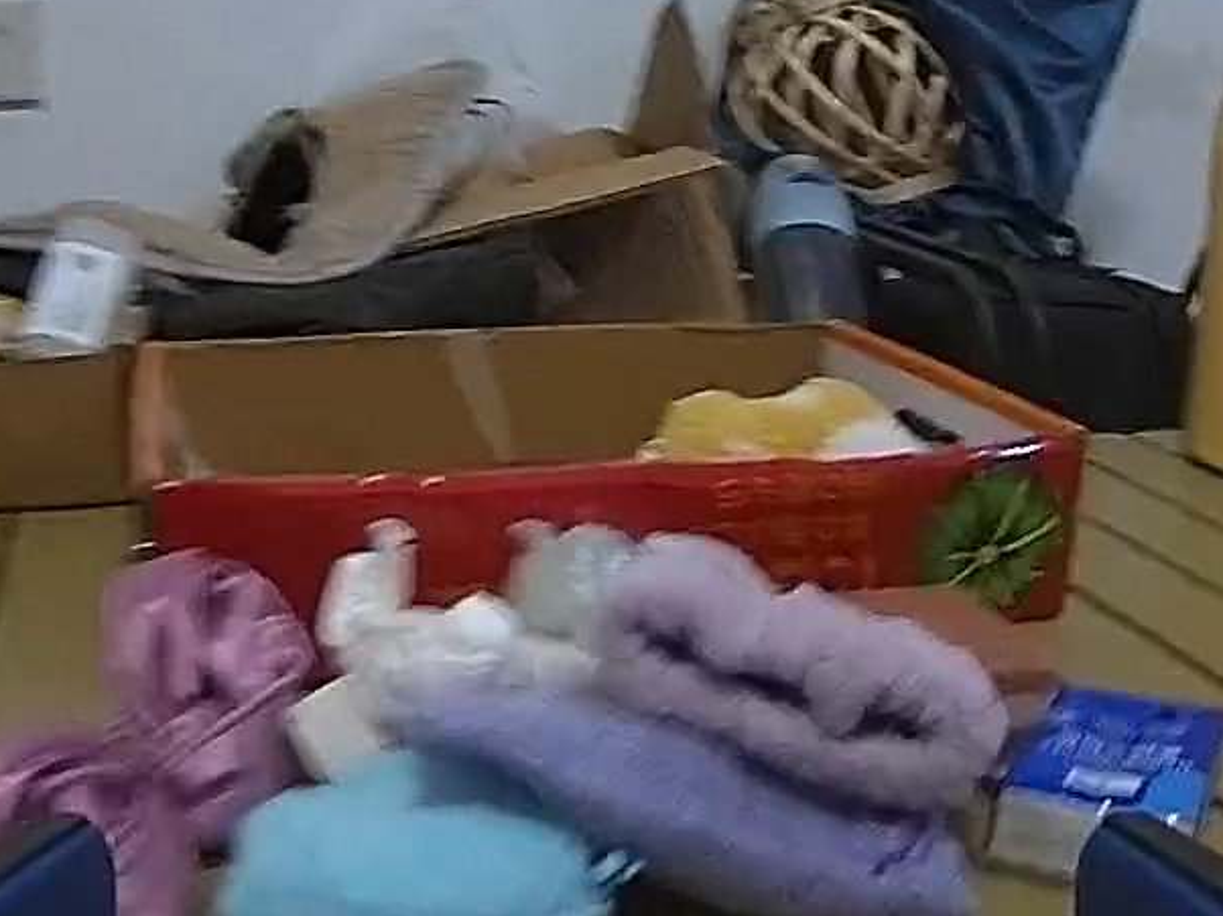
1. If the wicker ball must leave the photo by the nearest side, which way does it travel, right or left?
Right
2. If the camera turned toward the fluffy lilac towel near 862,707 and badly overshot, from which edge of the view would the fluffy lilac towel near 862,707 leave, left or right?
Left
